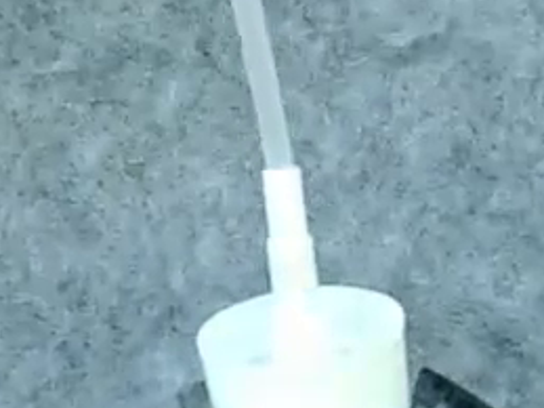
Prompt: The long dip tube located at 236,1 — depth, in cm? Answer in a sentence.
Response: The long dip tube located at 236,1 has a depth from the camera of 16.3 centimetres.

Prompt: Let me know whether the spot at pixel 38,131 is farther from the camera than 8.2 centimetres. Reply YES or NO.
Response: YES

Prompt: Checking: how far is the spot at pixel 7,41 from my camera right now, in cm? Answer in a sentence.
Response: Seen from the camera, the spot at pixel 7,41 lies at a depth of 16.8 centimetres.

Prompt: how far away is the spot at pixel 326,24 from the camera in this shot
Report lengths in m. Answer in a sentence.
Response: The camera is separated from the spot at pixel 326,24 by 0.161 metres.

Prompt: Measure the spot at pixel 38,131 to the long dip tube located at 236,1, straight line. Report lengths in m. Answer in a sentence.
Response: A string stretched from the spot at pixel 38,131 to the long dip tube located at 236,1 would measure 0.041 metres.

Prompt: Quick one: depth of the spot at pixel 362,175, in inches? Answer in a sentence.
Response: The spot at pixel 362,175 has a depth from the camera of 6.4 inches.

